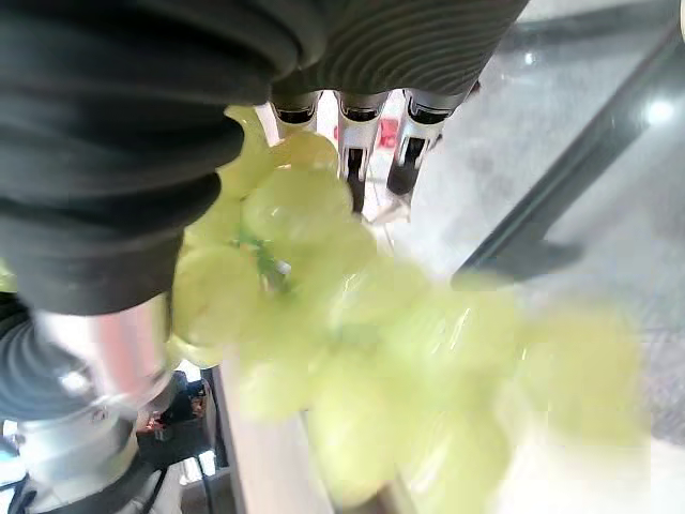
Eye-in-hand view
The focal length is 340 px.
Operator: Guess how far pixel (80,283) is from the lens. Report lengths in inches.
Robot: 2.5
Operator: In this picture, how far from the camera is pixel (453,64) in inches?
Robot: 3.2
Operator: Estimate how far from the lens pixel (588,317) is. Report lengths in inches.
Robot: 2.5
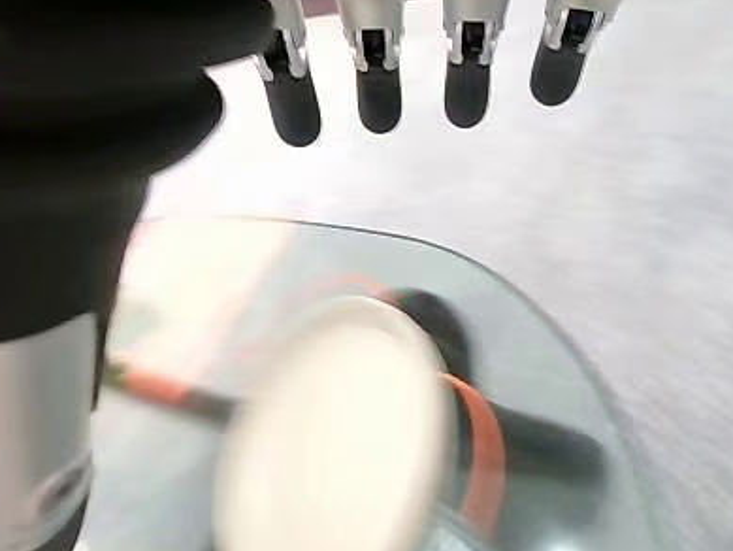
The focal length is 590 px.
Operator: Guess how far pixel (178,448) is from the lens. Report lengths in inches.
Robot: 21.0
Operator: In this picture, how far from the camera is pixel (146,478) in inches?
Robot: 21.5
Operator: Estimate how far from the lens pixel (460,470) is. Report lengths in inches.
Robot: 12.2
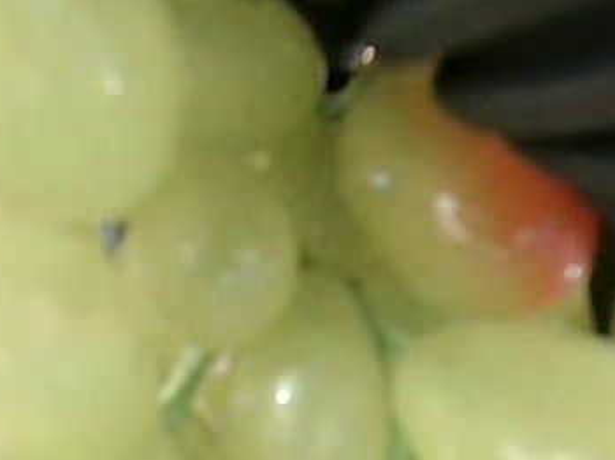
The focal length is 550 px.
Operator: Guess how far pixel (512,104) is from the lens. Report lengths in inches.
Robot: 2.6
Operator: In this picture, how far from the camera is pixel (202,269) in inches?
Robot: 3.8
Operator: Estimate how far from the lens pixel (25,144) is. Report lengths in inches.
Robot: 3.2
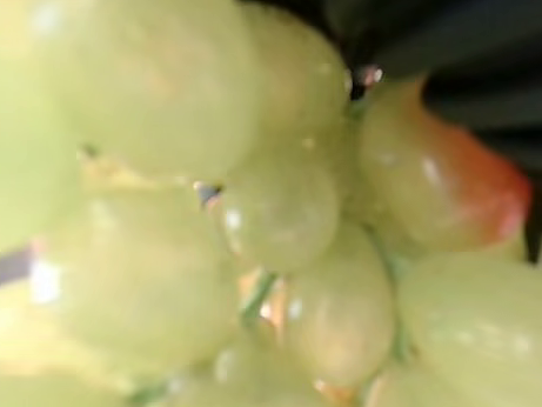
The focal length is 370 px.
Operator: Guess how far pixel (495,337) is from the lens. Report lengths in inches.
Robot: 2.5
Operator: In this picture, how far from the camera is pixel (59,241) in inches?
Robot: 2.7
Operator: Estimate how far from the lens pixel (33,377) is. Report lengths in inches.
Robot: 2.9
